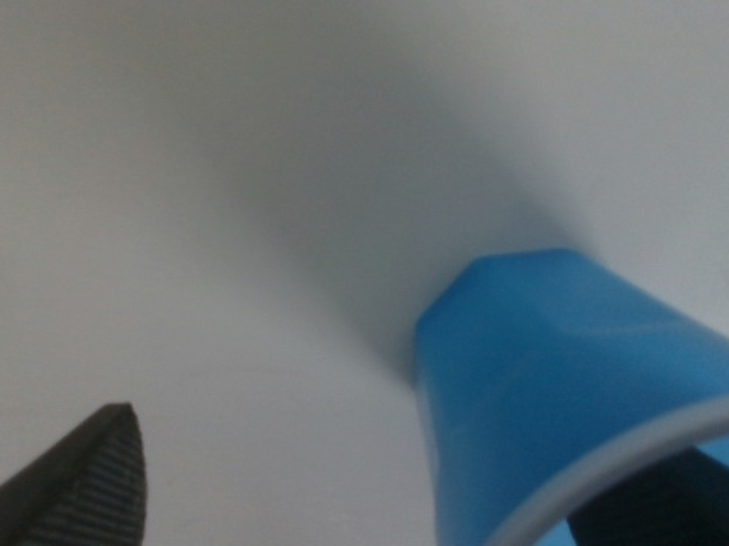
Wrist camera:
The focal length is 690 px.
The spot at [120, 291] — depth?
roughly 14 centimetres

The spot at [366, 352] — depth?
roughly 15 centimetres

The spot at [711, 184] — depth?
roughly 15 centimetres

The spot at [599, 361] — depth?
roughly 13 centimetres

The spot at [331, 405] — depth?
roughly 16 centimetres

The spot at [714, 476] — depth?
roughly 9 centimetres

